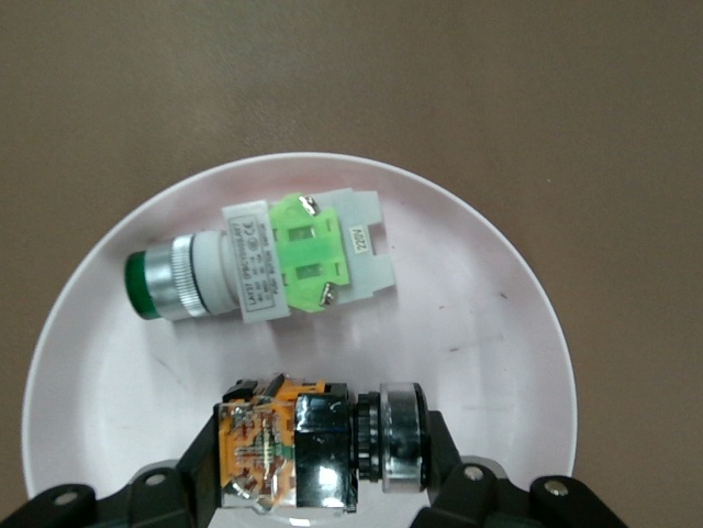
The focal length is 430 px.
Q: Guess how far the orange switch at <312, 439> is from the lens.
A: 5.2 in, roughly.
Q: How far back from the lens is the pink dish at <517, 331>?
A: That's 6.2 in.
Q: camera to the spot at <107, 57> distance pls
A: Roughly 6.0 in.
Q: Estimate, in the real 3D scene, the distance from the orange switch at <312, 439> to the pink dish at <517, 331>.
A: Roughly 3.3 in in a straight line.
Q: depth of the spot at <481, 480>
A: It's about 4.2 in away.
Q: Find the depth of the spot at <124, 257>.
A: Depth: 5.7 in.
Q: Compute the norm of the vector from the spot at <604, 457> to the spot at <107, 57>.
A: They're about 9.4 in apart.
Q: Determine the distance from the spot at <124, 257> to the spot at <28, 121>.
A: 2.5 in or so.
